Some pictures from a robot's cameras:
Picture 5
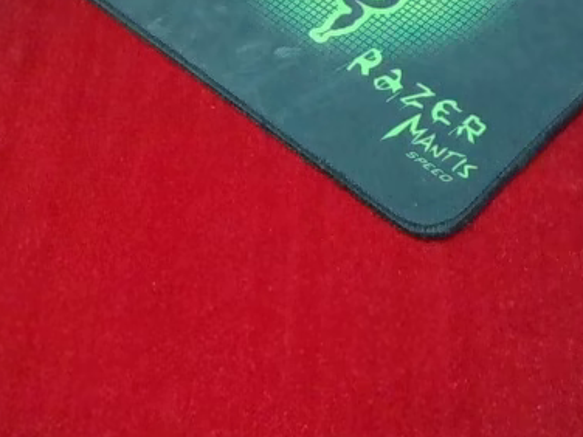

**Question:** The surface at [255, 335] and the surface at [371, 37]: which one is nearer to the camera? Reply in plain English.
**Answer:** When the surface at [255, 335] and the surface at [371, 37] are compared by distance to the camera, the closer is the surface at [255, 335].

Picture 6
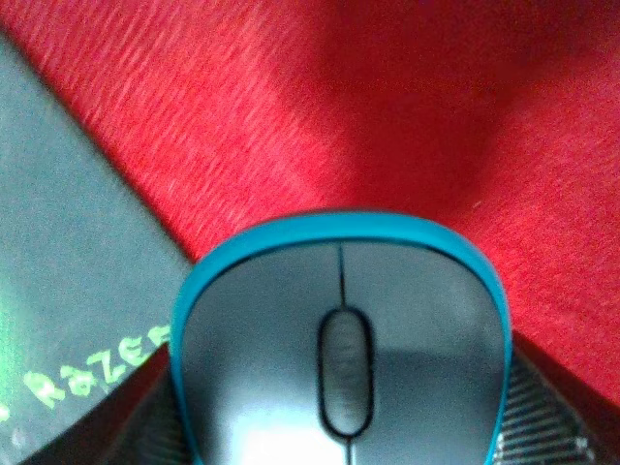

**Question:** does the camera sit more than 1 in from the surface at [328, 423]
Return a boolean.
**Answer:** True

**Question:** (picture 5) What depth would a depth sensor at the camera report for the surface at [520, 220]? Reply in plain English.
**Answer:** The surface at [520, 220] lies at roughly 16.0 in from the camera.

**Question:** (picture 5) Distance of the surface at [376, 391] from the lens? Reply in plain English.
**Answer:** The z-distance from the camera to the surface at [376, 391] is 14.3 in.

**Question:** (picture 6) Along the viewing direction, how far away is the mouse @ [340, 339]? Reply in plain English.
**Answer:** The photo places the mouse @ [340, 339] at a depth of 3.6 in.

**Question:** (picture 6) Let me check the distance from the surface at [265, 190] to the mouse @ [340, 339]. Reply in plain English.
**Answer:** As the crow flies, the surface at [265, 190] to the mouse @ [340, 339] is 4.0 in.

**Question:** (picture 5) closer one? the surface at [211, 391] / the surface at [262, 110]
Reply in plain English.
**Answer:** Out of the surface at [211, 391] and the surface at [262, 110], closest to the camera is the surface at [211, 391].

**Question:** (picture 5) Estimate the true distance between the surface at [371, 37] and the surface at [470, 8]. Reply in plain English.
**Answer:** The vector from the surface at [371, 37] to the surface at [470, 8] has a length of 2.0 in.

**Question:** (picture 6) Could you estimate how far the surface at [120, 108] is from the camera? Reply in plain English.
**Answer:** The camera is separated from the surface at [120, 108] by 6.8 in.

